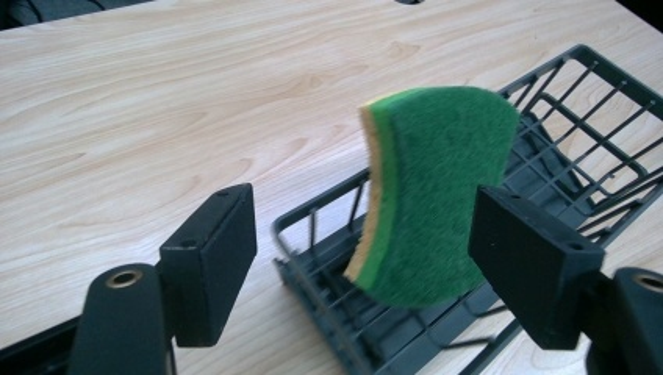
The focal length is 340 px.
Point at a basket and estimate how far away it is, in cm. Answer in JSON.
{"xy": [394, 339], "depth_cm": 20.7}
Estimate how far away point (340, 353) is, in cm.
20.9
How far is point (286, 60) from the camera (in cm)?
33.3
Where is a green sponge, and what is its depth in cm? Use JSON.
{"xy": [440, 128], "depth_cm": 13.6}
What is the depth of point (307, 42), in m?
0.35
